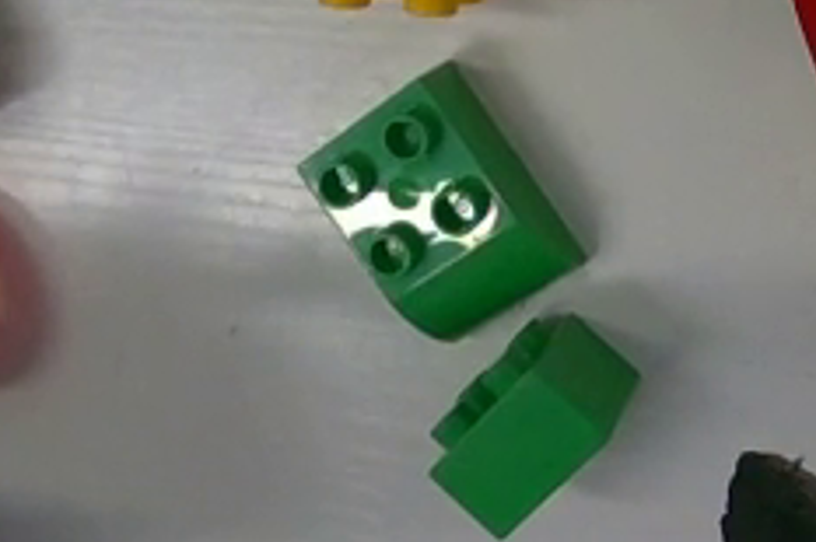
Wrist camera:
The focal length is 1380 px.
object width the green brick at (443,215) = 34 mm
